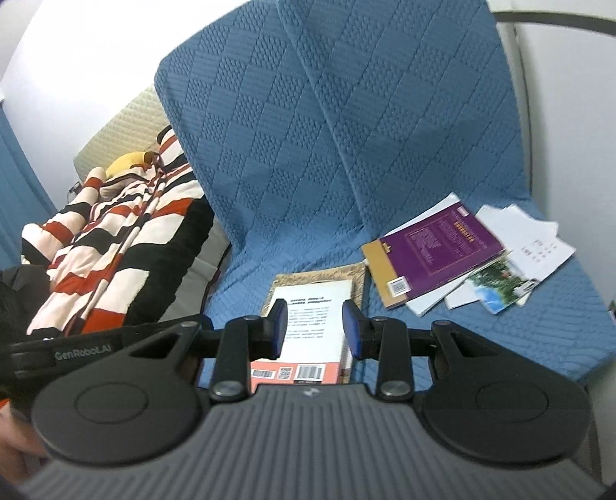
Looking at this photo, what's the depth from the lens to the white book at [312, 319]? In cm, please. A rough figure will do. 41
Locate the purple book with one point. [439, 250]
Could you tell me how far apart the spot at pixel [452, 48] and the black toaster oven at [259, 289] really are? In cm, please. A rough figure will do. no black toaster oven in this image
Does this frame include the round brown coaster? no
